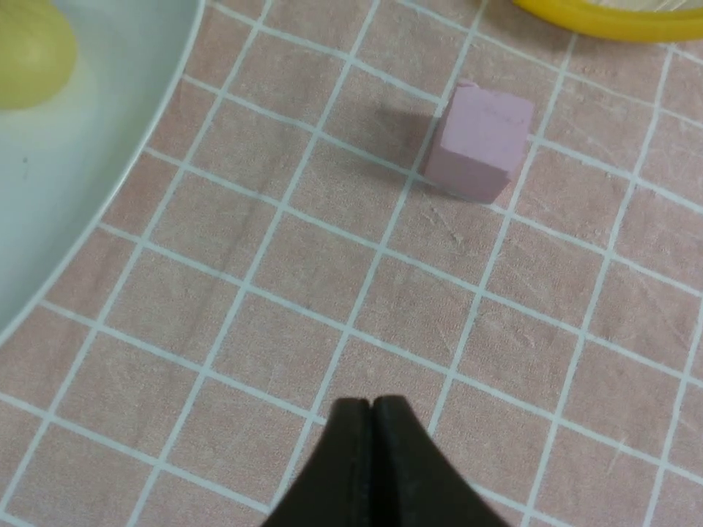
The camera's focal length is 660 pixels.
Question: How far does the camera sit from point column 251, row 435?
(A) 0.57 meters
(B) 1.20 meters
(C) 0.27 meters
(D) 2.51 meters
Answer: C

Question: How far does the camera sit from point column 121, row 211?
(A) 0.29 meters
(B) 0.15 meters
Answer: A

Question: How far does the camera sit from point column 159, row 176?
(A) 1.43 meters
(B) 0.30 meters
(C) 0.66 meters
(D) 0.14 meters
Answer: B

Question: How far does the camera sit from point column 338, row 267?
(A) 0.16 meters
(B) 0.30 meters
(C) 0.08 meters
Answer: B

